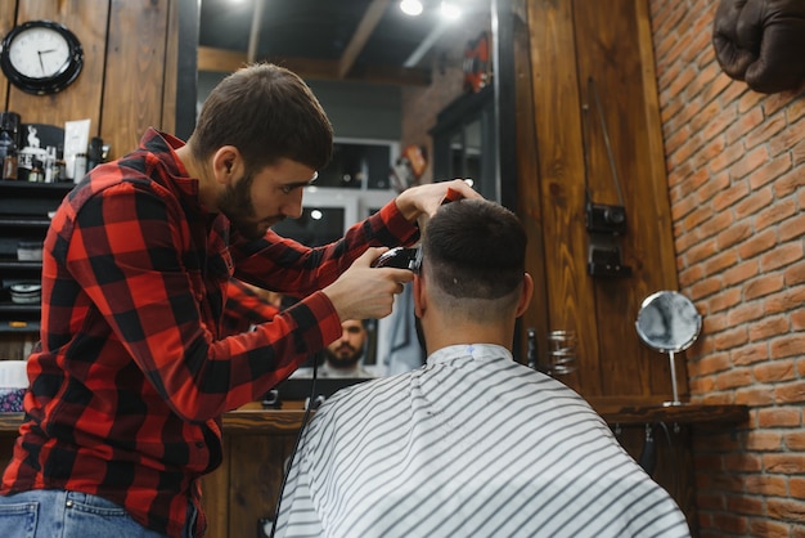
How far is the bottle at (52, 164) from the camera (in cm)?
271.3
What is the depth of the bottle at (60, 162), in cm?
272.1
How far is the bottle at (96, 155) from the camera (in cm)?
275.8
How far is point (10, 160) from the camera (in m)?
2.69
